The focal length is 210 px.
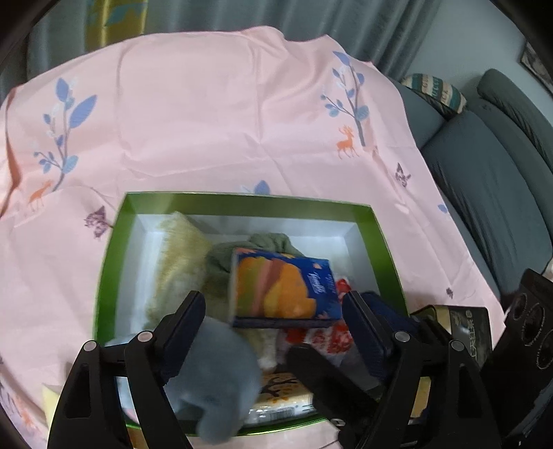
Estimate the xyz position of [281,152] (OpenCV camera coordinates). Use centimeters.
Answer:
(1.2, -14.6, 35.5)

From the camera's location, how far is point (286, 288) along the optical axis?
12.9 centimetres

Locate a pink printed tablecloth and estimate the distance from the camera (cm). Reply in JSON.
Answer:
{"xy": [207, 121], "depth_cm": 30.9}

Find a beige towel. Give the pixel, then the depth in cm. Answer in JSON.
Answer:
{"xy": [180, 256], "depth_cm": 16.2}

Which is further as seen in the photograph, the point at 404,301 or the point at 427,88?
the point at 427,88

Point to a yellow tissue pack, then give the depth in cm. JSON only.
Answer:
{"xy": [283, 397], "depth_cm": 11.6}

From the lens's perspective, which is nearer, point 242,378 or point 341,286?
point 242,378

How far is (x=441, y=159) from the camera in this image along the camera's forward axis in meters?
0.540

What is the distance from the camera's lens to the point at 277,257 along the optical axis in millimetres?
146

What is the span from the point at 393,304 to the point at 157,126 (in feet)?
1.336

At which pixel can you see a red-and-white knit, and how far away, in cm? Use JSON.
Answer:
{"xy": [332, 335], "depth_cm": 14.4}

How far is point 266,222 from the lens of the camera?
0.234 metres

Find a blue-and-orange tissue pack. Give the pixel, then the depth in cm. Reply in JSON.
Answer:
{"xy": [283, 287], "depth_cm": 12.9}

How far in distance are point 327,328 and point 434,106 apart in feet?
3.367

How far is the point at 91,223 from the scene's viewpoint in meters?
0.192

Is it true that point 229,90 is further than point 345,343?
Yes

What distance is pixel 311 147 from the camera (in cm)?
37.5

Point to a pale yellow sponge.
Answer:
[48,401]

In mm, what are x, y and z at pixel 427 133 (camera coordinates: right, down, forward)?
(593, -395, 597)

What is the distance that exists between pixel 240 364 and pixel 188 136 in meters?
0.335

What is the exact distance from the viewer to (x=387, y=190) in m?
0.380

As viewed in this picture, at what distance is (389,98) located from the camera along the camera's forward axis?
16.12 inches

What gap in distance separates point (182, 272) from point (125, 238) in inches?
2.99
